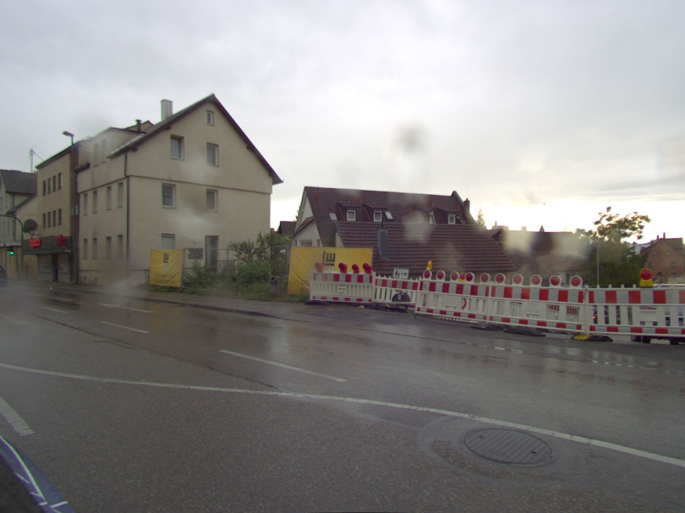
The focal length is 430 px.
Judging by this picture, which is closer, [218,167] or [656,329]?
[656,329]

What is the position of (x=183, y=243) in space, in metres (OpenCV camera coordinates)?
(-9.52, -0.77, 26.29)

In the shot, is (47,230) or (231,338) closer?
(231,338)

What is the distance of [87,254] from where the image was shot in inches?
1161

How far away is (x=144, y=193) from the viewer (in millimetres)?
24713

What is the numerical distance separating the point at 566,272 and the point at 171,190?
43.4 metres

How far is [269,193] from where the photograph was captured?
30790 millimetres

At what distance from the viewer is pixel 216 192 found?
91.6 feet

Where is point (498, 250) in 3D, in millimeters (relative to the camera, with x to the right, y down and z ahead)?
(10408, -383, 27906)

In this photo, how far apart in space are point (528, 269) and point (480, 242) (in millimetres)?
23111

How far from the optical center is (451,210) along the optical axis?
4780 cm

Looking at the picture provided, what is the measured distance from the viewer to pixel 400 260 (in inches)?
972

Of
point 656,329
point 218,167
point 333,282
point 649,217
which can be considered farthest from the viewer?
point 649,217

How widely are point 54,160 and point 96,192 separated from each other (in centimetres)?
1018

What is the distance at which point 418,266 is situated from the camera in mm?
24683

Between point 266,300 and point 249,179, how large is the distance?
51.2ft

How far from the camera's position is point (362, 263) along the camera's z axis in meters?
14.6

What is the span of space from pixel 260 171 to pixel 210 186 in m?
4.13

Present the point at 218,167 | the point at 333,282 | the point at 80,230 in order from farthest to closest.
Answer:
the point at 80,230, the point at 218,167, the point at 333,282

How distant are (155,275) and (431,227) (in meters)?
16.7

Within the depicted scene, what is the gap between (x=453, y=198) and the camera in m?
49.6

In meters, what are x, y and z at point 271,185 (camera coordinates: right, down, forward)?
(-5.03, -4.94, 30.97)

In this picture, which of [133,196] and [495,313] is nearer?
[495,313]
